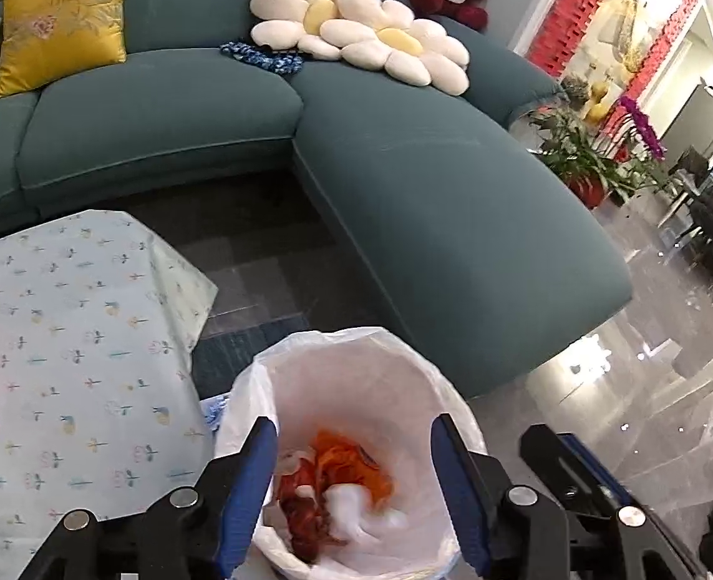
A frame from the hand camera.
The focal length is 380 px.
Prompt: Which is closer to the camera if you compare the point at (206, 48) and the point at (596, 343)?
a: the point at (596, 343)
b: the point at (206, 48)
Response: b: the point at (206, 48)

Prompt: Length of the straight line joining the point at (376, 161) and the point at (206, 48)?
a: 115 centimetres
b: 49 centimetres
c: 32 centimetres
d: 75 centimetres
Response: d: 75 centimetres

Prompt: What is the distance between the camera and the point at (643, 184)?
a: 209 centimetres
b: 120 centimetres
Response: a: 209 centimetres

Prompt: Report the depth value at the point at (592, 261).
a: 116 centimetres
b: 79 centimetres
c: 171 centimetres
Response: b: 79 centimetres

